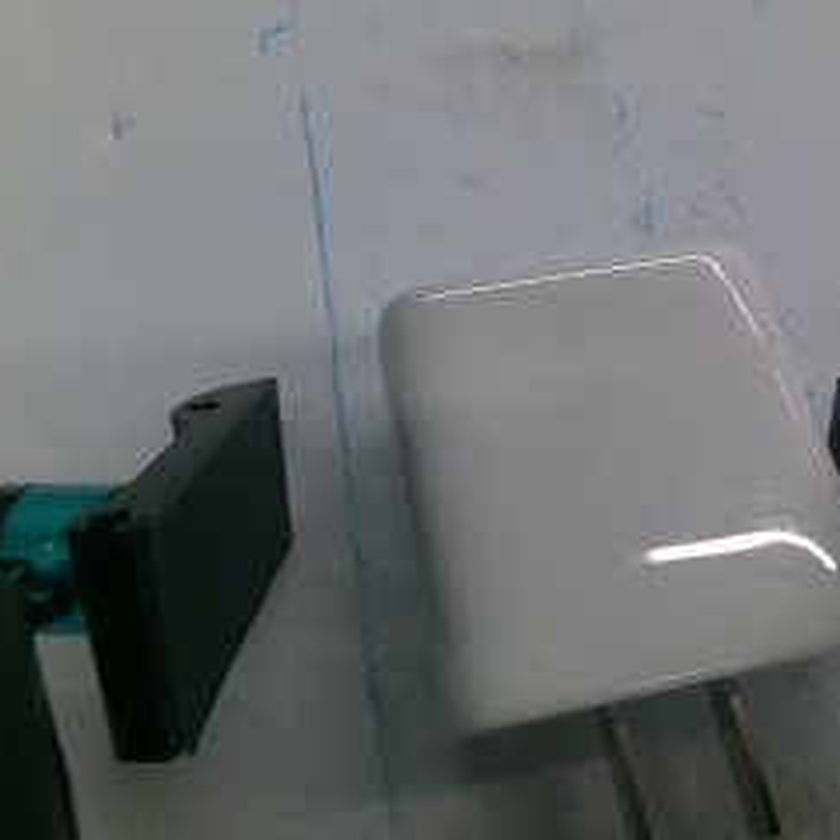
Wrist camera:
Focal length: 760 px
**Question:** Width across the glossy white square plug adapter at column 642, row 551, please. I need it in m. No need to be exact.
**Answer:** 0.04m.

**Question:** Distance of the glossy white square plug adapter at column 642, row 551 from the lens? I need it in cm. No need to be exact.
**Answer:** 8cm.

